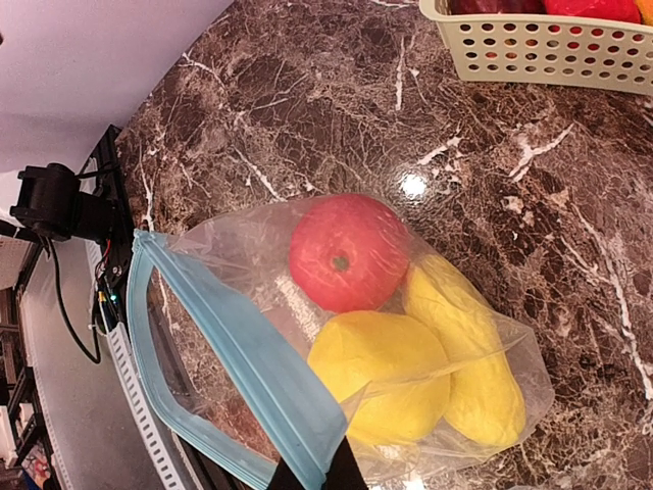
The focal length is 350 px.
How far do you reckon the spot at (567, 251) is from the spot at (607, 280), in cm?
About 3.6 cm.
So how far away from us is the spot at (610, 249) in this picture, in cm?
About 17.8 cm.
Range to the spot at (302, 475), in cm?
About 6.2 cm.
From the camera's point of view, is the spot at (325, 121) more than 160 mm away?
Yes.
